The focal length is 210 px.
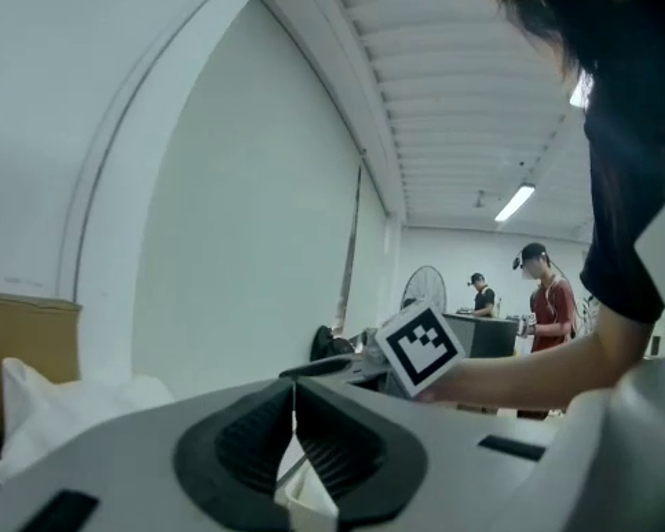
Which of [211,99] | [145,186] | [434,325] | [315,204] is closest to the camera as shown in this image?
[434,325]

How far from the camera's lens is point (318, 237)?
4.324 ft

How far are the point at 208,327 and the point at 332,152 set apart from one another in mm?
1423

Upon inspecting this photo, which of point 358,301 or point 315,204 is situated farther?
point 358,301

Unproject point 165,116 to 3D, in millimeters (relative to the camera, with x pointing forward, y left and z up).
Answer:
(260, 289, 286)

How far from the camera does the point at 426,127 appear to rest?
2.005 m

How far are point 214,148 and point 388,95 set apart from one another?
1.902m

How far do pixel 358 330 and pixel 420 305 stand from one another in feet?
8.174

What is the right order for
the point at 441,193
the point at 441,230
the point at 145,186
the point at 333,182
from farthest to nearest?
the point at 441,230 → the point at 441,193 → the point at 333,182 → the point at 145,186

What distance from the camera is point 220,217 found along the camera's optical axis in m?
0.601

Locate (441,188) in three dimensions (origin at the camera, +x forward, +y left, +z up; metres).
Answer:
(3.158, -1.757, 1.232)

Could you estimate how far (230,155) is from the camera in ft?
2.022

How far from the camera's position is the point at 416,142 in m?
2.275

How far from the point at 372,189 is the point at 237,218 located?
2.339 metres

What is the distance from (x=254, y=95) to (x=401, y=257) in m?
3.954

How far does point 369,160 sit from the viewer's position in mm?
2303

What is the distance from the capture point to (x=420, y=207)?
3.952m

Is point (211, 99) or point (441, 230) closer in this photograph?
point (211, 99)

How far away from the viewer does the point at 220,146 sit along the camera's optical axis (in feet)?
1.878

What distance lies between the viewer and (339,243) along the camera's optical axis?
1.670m

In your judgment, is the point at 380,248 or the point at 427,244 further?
the point at 427,244

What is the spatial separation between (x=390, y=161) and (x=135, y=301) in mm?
2786

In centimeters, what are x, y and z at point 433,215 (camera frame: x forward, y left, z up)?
(422.3, -210.3, 104.2)
